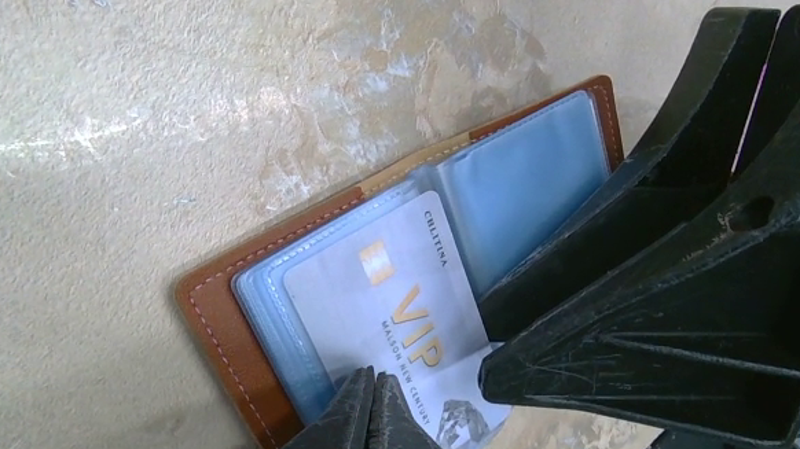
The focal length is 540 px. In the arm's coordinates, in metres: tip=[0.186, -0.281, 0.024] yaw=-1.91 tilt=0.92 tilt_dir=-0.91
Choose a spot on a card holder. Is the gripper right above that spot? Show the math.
Card holder: at (209, 305)
Going straight down, the gripper lands at: (348, 373)
Error right in the image ≈ -0.042 m
Error up in the image ≈ 0.024 m
Image right, in the arm's axes = (cos(yaw), sin(yaw)) = (cos(-1.91), sin(-1.91)) = (-0.333, -0.943)
Image up, in the arm's axes = (-sin(yaw), cos(yaw)) = (0.943, -0.333)
Move = error right · image right + error up · image up = -0.042 · (-0.333, -0.943) + 0.024 · (0.943, -0.333) = (0.037, 0.032) m
New position = tip + move = (0.186, -0.281) + (0.037, 0.032) = (0.223, -0.249) m
Distance to move = √(0.037² + 0.032²) = 0.049 m
Lined up (within 0.02 m)? 0.049 ≥ 0.02, so no
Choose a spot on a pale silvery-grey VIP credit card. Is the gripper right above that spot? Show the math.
Pale silvery-grey VIP credit card: at (384, 298)
Going straight down, the gripper lands at: (348, 373)
Error right in the image ≈ 0.005 m
Error up in the image ≈ 0.023 m
Image right, in the arm's axes = (cos(yaw), sin(yaw)) = (cos(-1.91), sin(-1.91)) = (-0.333, -0.943)
Image up, in the arm's axes = (-sin(yaw), cos(yaw)) = (0.943, -0.333)
Move = error right · image right + error up · image up = 0.005 · (-0.333, -0.943) + 0.023 · (0.943, -0.333) = (0.020, -0.012) m
New position = tip + move = (0.186, -0.281) + (0.020, -0.012) = (0.206, -0.293) m
Distance to move = √(0.020² + (-0.012)²) = 0.023 m
Lined up (within 0.02 m)? 0.023 ≥ 0.02, so no
